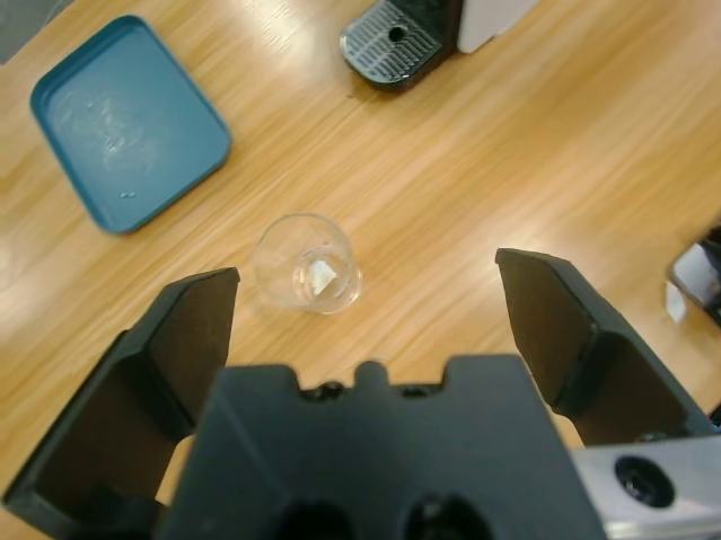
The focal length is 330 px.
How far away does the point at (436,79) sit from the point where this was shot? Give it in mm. approximately 351 mm
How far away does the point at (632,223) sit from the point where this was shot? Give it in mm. approximately 298 mm
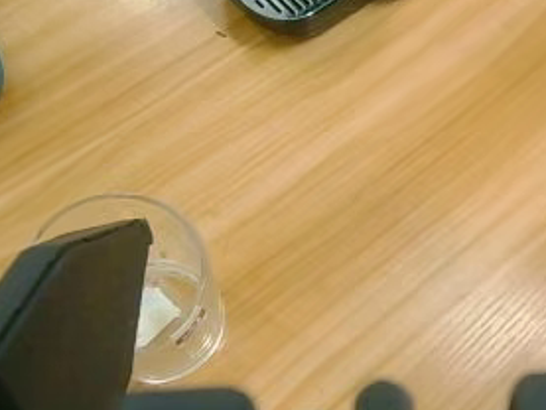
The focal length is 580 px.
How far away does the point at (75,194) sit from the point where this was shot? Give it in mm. approximately 358 mm
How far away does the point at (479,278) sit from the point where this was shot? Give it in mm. approximately 326 mm
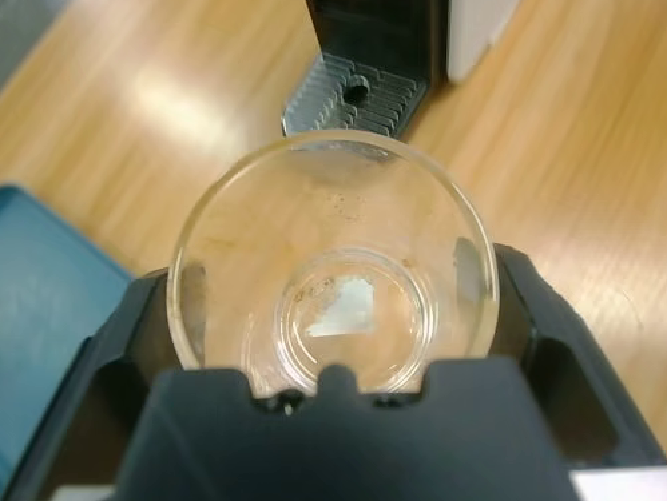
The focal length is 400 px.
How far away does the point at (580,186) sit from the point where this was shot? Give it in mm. approximately 242 mm
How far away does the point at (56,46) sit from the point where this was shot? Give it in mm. approximately 414 mm
